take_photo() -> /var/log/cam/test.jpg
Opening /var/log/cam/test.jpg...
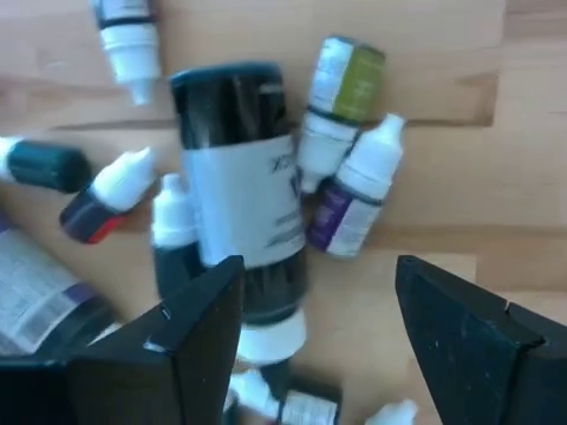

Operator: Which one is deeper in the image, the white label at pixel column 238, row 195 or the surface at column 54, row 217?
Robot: the surface at column 54, row 217
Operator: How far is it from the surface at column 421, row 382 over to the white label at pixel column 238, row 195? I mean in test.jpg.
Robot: around 10.6 centimetres
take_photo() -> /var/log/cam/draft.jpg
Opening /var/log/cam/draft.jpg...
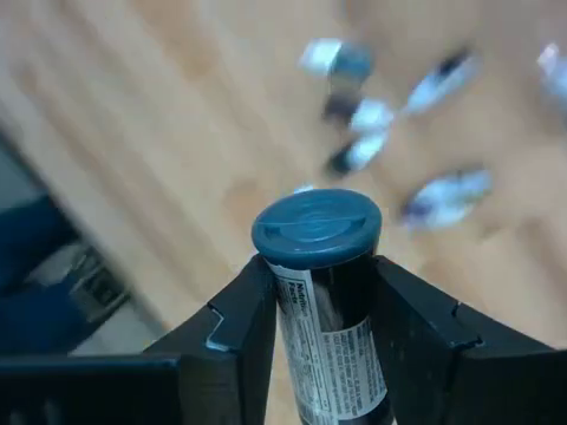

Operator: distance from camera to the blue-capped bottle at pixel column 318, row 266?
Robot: around 8.8 centimetres
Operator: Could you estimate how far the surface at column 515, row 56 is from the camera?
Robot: around 24.0 centimetres
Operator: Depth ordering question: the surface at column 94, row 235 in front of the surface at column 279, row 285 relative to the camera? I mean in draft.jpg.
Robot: no
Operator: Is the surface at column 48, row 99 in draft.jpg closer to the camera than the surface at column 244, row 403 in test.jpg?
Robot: no
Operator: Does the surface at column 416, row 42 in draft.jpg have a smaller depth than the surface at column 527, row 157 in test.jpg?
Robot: no
